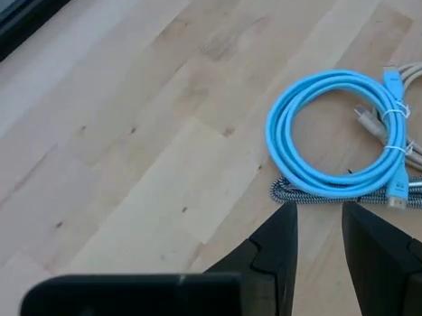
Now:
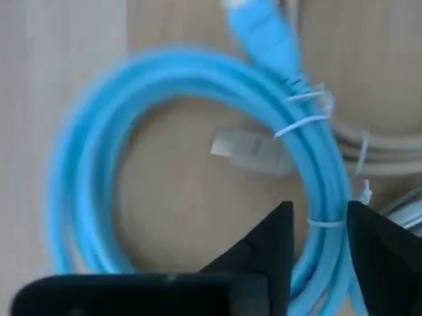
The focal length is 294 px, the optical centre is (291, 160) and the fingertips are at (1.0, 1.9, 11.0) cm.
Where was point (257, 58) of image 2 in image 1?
[388, 87]
